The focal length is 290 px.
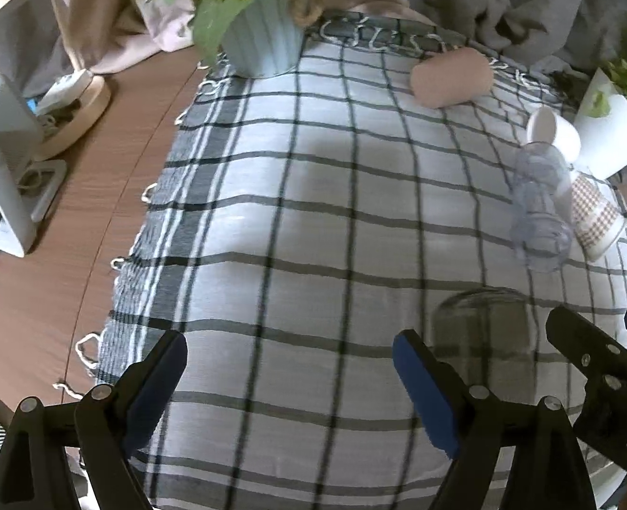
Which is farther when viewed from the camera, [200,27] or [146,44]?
[146,44]

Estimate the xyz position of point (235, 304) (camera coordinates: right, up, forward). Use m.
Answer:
(-0.057, -0.037, 0.206)

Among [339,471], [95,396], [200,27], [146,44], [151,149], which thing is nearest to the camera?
[95,396]

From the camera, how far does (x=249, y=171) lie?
0.254 m

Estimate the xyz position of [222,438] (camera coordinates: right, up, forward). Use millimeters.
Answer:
(-60, -129, 166)

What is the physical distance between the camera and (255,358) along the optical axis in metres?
0.191

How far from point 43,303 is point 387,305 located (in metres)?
0.332

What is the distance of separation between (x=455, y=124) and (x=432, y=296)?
222 mm

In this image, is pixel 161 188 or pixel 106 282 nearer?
pixel 106 282

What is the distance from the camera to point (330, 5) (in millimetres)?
328

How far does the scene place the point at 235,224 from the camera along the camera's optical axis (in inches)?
9.12

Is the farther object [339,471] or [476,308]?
[476,308]

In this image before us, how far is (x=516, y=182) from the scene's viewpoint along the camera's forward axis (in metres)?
0.228

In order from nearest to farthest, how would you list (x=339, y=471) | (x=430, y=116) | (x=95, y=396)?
(x=95, y=396) → (x=339, y=471) → (x=430, y=116)

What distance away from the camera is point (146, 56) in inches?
14.85

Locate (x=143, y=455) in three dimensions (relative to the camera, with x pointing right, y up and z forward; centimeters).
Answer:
(-12.5, -15.4, 15.2)

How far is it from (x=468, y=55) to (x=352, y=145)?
0.217 metres

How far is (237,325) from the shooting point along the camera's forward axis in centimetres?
20.0

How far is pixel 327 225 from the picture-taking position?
23.4 centimetres

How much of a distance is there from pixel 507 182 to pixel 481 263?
0.121 m

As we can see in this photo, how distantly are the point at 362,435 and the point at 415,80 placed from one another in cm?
36.8

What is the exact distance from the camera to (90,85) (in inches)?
12.06

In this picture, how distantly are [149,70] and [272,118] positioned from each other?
29.4cm
